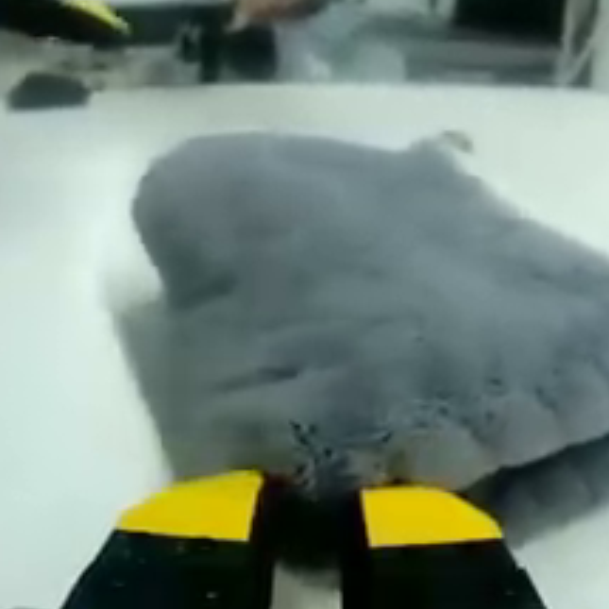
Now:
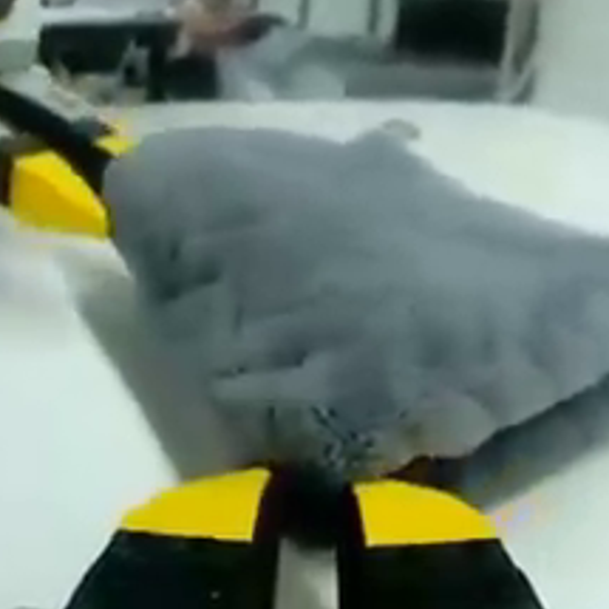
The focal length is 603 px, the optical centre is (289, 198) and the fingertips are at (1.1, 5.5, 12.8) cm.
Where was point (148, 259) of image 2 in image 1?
[172, 266]
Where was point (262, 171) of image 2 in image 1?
[293, 181]
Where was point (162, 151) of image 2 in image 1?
[197, 158]
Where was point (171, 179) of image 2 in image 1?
[200, 189]
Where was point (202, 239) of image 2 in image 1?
[221, 250]
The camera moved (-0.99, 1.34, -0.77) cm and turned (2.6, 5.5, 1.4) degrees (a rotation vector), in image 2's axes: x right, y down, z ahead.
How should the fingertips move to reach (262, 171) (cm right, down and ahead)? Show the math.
Same point in image 1: (293, 181)
Lens distortion: small
Corrected for the turn = (293, 181) rotated by (-2.6, -5.5, -1.4) degrees = (235, 209)
Disparity in y = 209 - 171 = 38 px
Pixels from centre = 209 - 198 = 11 px
Depth = (focal length × move down - pixels from centre × move ahead) / disparity = (603 × 1.34 - 11 × (-0.77)) / 38 = (808.02 - (-8.47)) / 38 = 816.49 / 38 = 21.5 cm
Right of the camera = (x - centre x) × depth / focal length = (262 - 289) × 21.5 / 603 = -1.0 cm
Down from the camera = (y - centre y) × depth / focal length = (171 - 198) × 21.5 / 603 = -1.0 cm
Offset = (right, down, depth) - fingertips = (-1.0, -1.0, 21.5) - (1.1, 5.5, 12.8) = (-2.1, -6.5, 8.7) cm
Between the fingers? no
